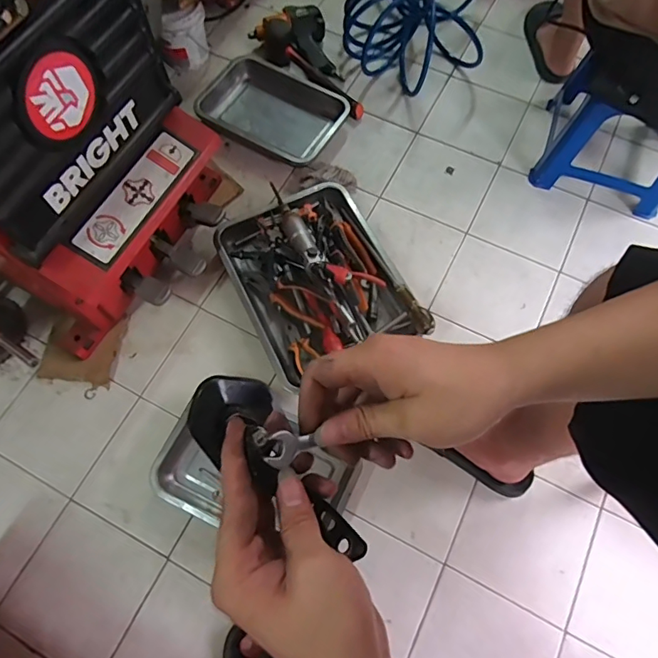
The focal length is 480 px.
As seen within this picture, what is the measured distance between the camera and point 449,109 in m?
1.143

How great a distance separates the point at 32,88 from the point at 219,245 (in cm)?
43.2

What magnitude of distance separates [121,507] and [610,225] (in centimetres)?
112.1

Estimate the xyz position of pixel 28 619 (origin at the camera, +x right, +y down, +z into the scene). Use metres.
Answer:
(-0.477, 0.461, 0.761)

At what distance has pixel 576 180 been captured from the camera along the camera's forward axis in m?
1.043

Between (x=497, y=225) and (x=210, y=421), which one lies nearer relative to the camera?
(x=210, y=421)

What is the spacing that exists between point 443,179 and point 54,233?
0.782 meters

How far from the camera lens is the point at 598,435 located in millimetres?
429

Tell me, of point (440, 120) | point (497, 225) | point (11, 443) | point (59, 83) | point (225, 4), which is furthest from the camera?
point (225, 4)

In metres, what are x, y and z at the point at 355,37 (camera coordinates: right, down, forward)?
(0.068, -0.745, 1.228)

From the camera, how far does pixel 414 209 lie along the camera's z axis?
3.415ft

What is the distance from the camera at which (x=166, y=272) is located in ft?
3.115

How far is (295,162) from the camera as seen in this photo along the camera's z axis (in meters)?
1.044

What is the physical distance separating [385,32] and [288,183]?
533 mm

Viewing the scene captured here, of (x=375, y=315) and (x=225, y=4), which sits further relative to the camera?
(x=225, y=4)

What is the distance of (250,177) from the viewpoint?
1065 mm

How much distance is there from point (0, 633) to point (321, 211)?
0.918m

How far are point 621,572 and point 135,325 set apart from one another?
0.944 meters

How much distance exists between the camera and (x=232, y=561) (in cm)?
25.1

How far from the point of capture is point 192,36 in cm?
111.4

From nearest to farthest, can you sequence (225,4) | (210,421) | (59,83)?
(210,421)
(59,83)
(225,4)

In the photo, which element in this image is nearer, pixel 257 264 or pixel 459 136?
pixel 257 264

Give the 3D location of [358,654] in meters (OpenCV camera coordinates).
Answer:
(0.014, 0.158, 0.232)
